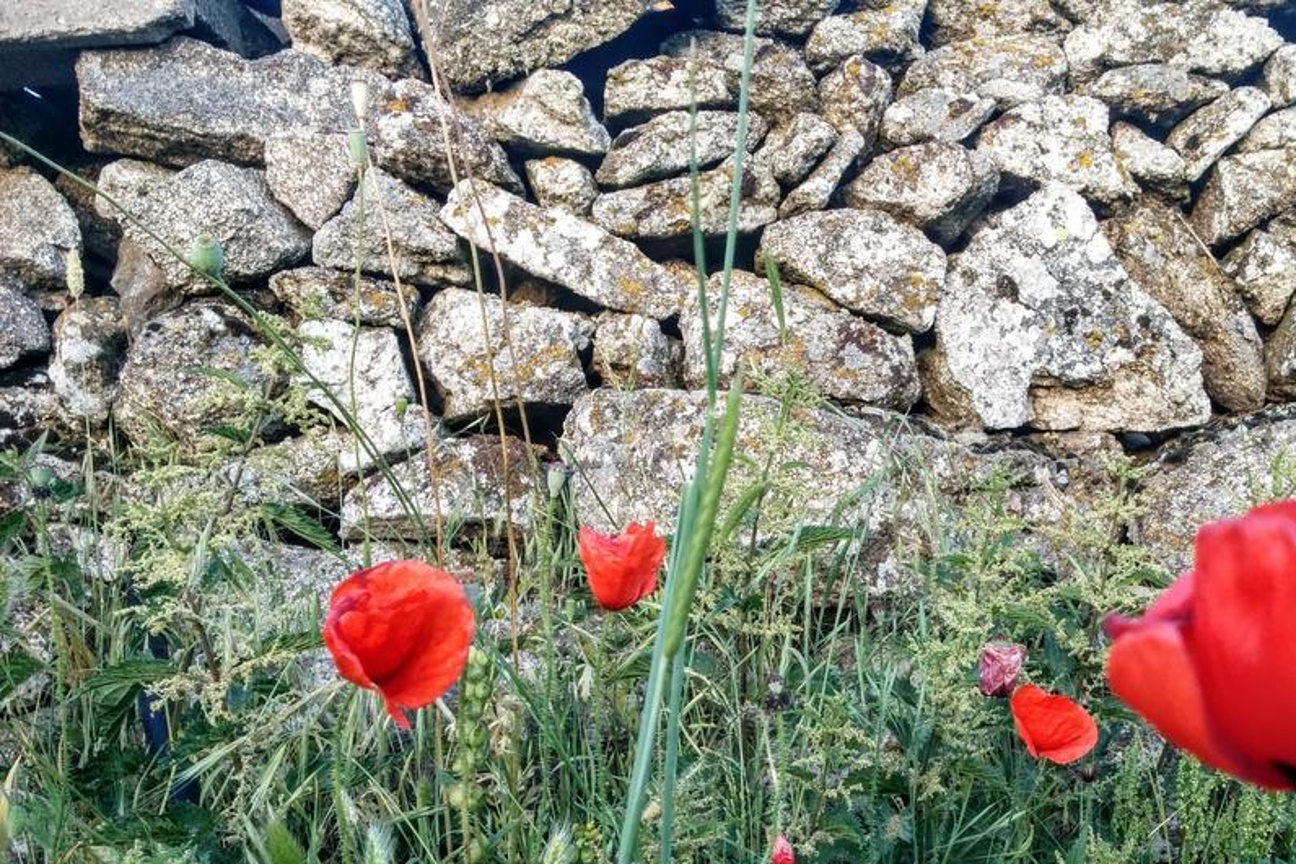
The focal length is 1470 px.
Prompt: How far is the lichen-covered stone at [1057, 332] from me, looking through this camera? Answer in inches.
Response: The depth is 81 in.

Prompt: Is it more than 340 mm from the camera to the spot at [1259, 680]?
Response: Yes

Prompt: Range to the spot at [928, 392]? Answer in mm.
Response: That's 2089 mm.

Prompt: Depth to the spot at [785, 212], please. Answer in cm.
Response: Looks like 212 cm.

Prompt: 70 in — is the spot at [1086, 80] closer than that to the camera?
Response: No

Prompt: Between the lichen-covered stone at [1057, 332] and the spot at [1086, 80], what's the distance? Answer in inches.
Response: roughly 19 in

